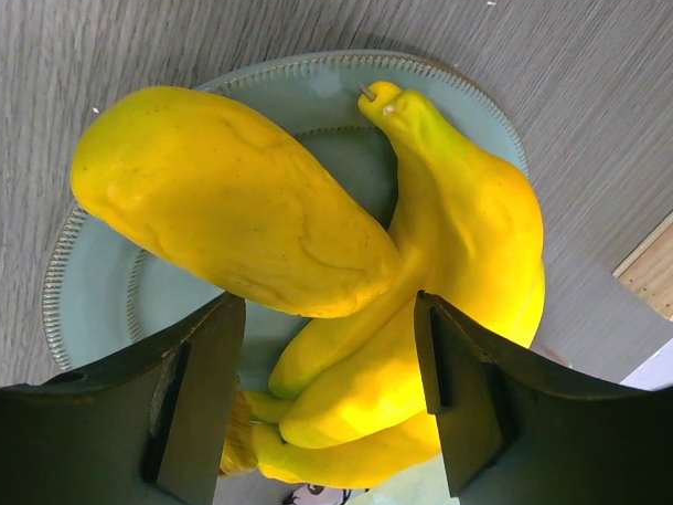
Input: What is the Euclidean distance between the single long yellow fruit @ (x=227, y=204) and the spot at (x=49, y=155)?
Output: 7.2 centimeters
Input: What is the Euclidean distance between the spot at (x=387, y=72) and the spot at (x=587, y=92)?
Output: 12.5 centimeters
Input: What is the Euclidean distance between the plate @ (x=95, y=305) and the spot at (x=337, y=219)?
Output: 9.7 centimeters
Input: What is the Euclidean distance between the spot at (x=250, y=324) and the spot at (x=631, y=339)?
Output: 45.6 centimeters
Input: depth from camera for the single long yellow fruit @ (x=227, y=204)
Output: 10.9 centimeters
